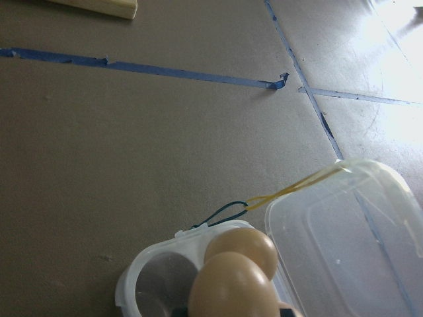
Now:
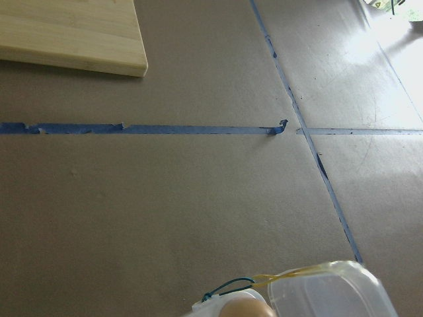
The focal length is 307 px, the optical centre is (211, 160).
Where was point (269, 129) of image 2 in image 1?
[269, 84]
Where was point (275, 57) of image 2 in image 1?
[275, 19]
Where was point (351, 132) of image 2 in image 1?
[357, 97]
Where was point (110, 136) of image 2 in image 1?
[92, 68]
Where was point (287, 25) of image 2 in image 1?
out of view
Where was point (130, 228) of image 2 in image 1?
[110, 159]
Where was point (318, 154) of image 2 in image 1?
[323, 113]
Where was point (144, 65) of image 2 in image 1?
[133, 4]
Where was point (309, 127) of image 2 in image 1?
[312, 87]
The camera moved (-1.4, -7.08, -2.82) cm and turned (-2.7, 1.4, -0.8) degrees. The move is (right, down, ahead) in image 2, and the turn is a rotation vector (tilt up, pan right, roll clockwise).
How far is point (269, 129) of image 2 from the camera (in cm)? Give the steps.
Match in image 1: (269, 84)
Lens distortion: small
With the camera's turn undone = (269, 84) rotated by (2.7, -1.4, 0.8) degrees = (263, 70)
Disparity in y = 70 - 129 = -59 px
Pixels from centre = 70 - 160 = -90 px
Depth = (focal length * move down - pixels from centre * move ahead) / disparity = (307 * (-7.08) - (-90) * (-2.82)) / (-59) = (-2173.56 - 253.8) / (-59) = -2427.36 / (-59) = 41.1 cm
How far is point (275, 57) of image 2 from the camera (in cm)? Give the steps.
Match in image 1: (275, 19)
Lens distortion: small
With the camera's turn undone = (275, 19) rotated by (2.7, -1.4, 0.8) degrees = (271, 3)
Disparity in y = 3 - 57 = -54 px
Pixels from centre = 3 - 160 = -157 px
Depth = (focal length * move down - pixels from centre * move ahead) / disparity = (307 * (-7.08) - (-157) * (-2.82)) / (-54) = (-2173.56 - 442.74) / (-54) = -2616.3 / (-54) = 48.5 cm
